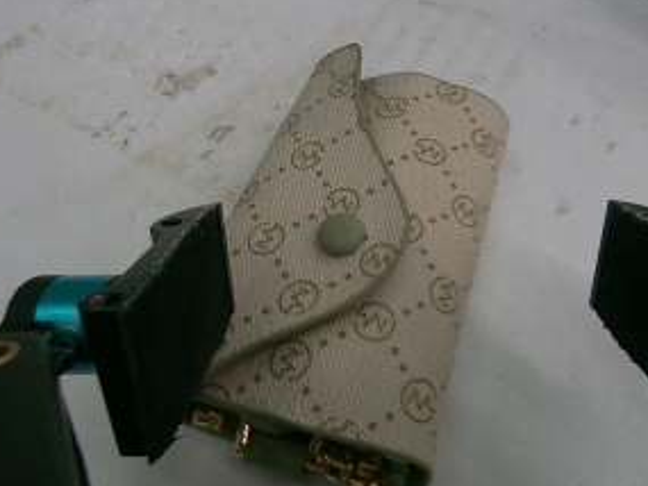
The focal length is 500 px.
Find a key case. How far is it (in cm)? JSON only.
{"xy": [358, 221], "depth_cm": 10.4}
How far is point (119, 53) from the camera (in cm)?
18.0
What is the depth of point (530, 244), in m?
0.140
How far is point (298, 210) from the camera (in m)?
0.110
